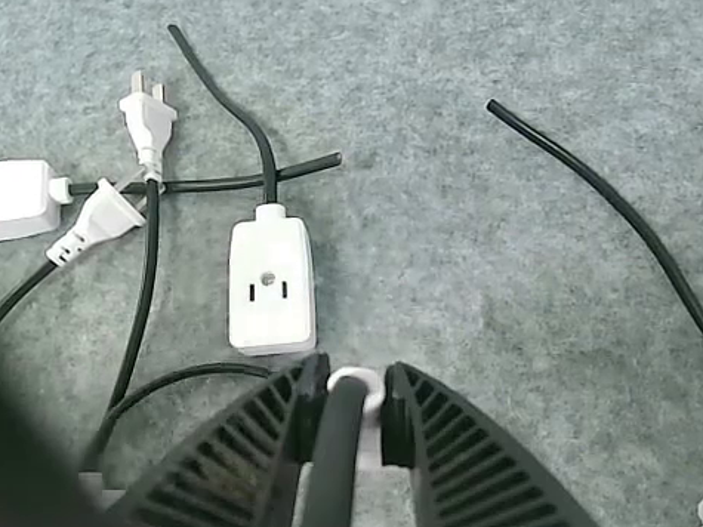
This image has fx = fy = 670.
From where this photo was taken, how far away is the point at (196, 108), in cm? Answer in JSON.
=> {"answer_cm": 31.3}
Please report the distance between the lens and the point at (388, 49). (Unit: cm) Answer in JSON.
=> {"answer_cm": 30.4}
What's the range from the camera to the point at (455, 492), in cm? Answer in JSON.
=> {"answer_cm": 9.3}
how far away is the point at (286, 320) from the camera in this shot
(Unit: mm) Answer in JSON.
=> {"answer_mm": 244}
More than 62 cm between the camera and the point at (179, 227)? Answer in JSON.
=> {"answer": false}
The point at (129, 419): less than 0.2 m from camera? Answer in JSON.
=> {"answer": false}
